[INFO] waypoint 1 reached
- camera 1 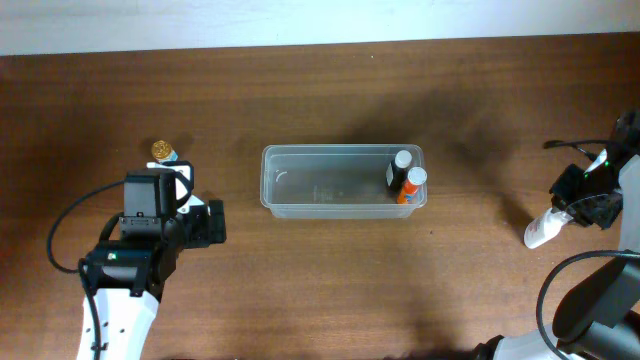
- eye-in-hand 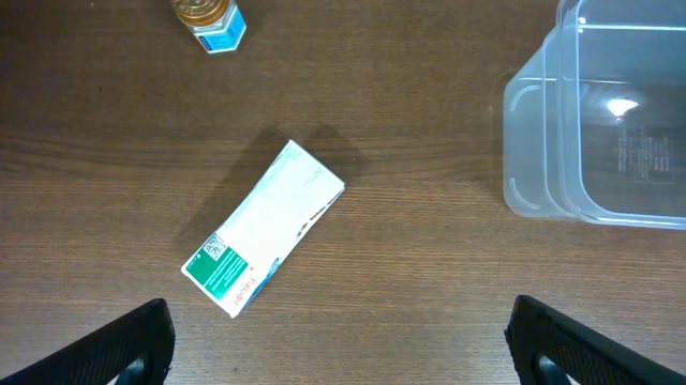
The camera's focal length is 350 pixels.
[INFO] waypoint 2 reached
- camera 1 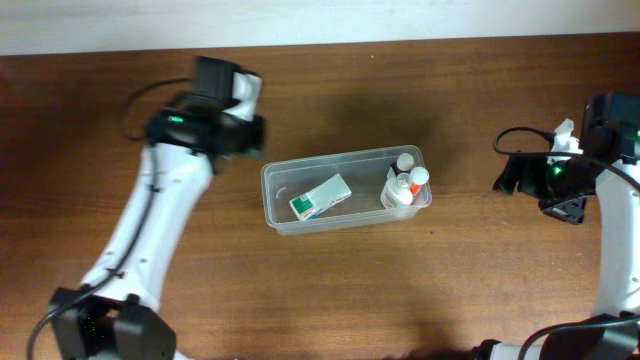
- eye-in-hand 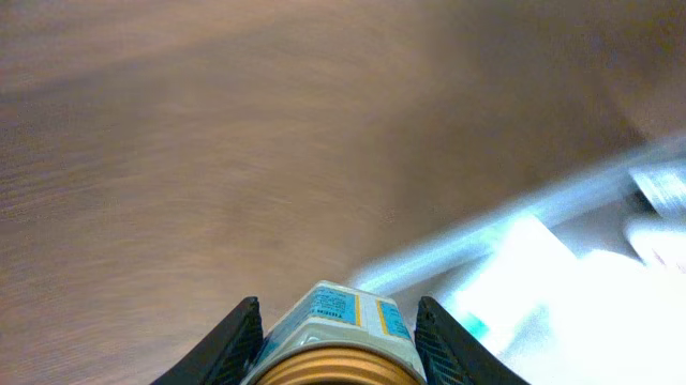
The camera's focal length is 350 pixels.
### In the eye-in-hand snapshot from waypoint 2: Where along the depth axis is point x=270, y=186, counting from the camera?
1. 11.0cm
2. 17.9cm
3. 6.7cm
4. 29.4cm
4

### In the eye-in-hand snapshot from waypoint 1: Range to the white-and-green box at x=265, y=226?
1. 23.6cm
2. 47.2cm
1

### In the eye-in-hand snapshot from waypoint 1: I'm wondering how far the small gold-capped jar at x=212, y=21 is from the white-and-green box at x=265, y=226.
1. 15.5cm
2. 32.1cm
1

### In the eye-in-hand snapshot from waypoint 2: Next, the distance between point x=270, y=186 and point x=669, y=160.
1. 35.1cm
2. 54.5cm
1

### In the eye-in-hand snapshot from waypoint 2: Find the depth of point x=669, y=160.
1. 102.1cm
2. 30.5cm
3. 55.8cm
2

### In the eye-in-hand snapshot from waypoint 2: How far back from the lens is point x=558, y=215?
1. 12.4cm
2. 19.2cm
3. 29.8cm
3

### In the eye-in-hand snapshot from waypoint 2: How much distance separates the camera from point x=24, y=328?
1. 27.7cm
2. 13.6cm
1

